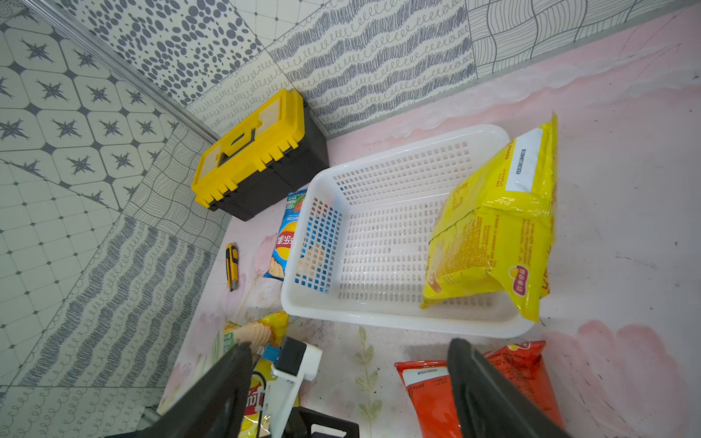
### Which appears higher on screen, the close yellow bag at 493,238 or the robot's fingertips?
the close yellow bag at 493,238

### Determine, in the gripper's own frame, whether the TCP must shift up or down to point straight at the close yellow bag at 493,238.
down

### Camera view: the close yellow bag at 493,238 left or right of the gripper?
right

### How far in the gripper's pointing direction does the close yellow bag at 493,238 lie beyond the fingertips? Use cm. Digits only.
12.1

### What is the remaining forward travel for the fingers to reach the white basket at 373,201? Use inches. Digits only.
16.4

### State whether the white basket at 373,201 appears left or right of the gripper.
right

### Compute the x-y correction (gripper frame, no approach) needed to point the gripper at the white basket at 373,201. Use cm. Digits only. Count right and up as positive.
(5.2, -12.3)

